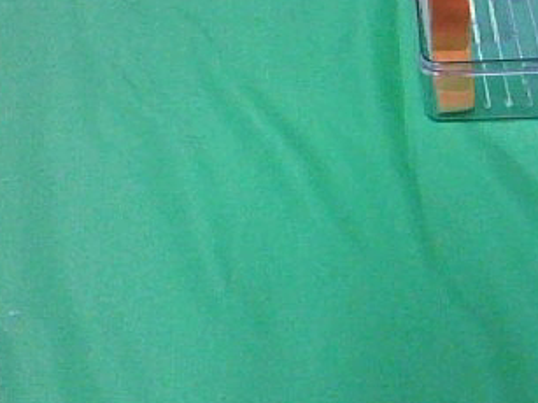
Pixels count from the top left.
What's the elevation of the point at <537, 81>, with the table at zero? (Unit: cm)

2.3

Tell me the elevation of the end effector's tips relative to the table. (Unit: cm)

24.3

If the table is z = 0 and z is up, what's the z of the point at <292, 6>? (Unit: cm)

0.0

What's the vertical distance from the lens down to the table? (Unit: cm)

35.6

